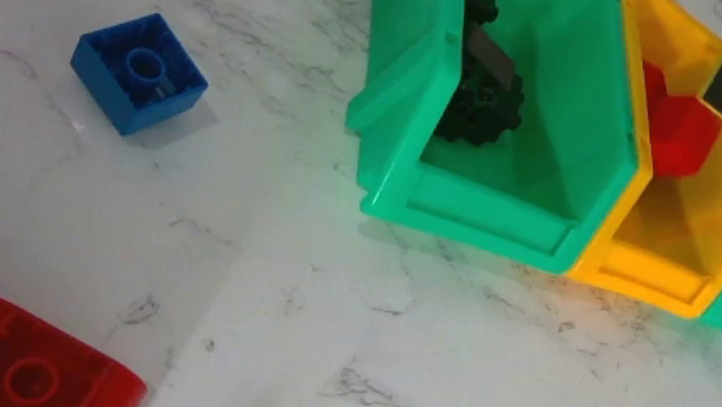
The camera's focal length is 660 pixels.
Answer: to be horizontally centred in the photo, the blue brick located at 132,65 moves right.
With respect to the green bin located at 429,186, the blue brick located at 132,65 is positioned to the left in the frame.
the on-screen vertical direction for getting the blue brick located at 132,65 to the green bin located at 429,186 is down
